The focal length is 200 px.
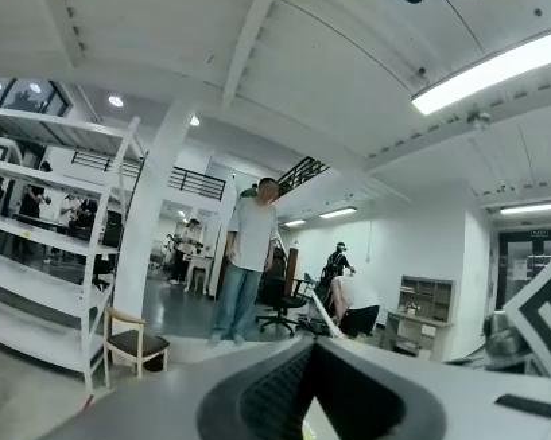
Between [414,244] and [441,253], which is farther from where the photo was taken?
[414,244]

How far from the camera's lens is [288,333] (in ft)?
7.579

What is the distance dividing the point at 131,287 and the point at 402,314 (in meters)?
3.181

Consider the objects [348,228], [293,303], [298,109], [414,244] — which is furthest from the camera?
[348,228]

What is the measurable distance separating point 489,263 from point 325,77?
4.361 m

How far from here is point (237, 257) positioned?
1.932 metres

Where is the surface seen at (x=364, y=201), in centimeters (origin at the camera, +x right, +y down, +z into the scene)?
(184.4, -42.4, 398.4)

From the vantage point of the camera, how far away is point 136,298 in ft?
5.174

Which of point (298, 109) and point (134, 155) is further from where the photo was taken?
point (298, 109)

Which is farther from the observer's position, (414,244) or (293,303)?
(414,244)

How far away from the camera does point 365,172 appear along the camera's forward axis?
8.312 feet

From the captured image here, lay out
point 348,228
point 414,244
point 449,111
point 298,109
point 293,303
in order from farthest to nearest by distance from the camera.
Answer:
point 348,228
point 414,244
point 293,303
point 298,109
point 449,111

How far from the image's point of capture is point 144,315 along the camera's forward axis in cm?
199.5

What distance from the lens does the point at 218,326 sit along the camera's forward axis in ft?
5.995

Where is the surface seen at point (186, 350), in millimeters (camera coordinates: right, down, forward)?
(-873, 1185, 1643)

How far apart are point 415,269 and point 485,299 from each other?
63.41 inches

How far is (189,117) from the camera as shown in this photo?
1942 mm

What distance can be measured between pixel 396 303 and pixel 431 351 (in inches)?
38.71

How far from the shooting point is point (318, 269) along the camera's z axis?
473.9 cm

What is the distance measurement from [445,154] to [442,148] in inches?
4.81

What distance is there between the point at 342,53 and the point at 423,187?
8.034 feet

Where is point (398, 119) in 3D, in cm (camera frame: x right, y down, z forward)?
(118.8, -105.9, 172.4)

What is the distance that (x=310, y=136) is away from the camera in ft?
7.694
